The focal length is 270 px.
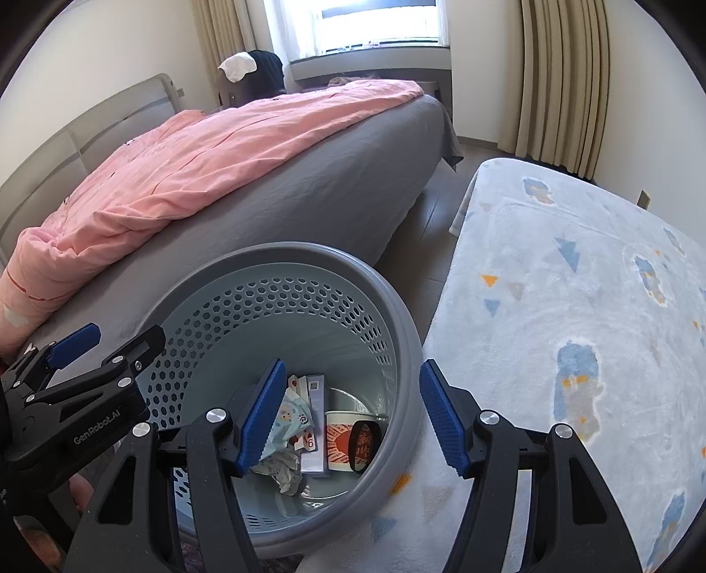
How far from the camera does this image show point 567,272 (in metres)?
0.207

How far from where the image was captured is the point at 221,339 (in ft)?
0.968

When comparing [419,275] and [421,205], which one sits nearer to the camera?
[419,275]

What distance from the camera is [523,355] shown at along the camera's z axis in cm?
16.4

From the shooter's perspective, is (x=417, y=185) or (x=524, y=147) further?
(x=524, y=147)

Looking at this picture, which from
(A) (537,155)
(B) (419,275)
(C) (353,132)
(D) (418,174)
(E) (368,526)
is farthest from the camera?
(A) (537,155)

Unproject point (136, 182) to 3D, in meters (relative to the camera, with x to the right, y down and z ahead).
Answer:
(-0.414, -0.215, 0.358)

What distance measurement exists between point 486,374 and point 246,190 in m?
0.360

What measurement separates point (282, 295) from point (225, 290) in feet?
0.210

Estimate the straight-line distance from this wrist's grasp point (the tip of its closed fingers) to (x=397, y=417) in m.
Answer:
0.036

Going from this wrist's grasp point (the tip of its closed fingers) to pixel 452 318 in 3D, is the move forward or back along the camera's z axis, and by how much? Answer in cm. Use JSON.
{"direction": "forward", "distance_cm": 6.4}

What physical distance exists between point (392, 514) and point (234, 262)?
0.837ft

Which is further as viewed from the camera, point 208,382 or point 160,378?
point 208,382

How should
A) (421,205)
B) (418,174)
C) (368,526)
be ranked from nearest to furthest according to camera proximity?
(368,526)
(418,174)
(421,205)

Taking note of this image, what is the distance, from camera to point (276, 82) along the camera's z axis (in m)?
1.381

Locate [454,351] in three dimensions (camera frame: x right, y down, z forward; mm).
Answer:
(70, 39, 176)

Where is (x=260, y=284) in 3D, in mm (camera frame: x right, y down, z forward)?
(-100, -11, 280)

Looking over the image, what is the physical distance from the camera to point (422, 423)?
5.55 inches

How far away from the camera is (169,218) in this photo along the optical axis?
0.271m

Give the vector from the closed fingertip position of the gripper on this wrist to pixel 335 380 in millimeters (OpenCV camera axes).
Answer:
(-29, 89, 258)

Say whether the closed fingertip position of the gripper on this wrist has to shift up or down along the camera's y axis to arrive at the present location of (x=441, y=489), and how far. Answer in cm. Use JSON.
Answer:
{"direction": "down", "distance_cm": 7.3}

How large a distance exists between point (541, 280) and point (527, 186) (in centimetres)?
20.8

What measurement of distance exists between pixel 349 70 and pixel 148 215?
2.268 metres

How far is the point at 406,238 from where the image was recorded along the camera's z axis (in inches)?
40.37

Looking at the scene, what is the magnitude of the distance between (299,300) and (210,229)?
14.6 cm

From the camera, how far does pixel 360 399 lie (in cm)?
38.6

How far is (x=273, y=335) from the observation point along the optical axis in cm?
32.9
